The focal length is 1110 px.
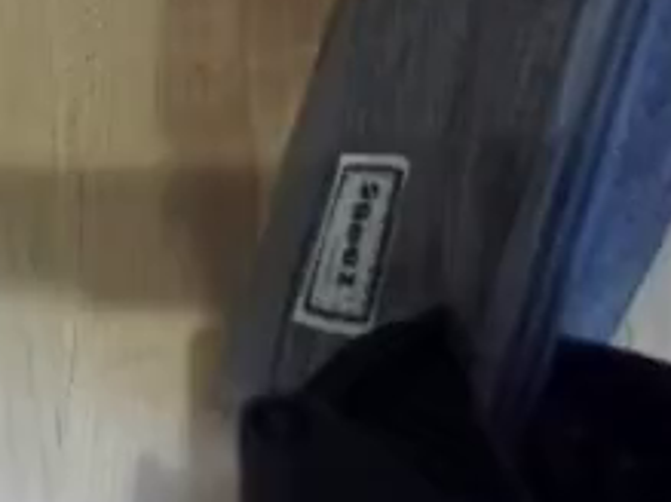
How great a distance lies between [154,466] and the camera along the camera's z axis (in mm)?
265

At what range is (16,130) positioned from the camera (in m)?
0.27

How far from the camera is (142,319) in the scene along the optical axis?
26.7 centimetres

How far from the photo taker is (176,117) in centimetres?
27.1

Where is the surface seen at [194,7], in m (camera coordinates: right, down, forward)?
(-0.035, -0.059, 0.273)

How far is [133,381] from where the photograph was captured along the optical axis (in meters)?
0.27

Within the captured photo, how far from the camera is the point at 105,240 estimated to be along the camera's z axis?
0.27 metres

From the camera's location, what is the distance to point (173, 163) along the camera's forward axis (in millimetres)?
270

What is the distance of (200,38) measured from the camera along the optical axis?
273mm

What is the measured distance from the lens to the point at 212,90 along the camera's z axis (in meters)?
0.27
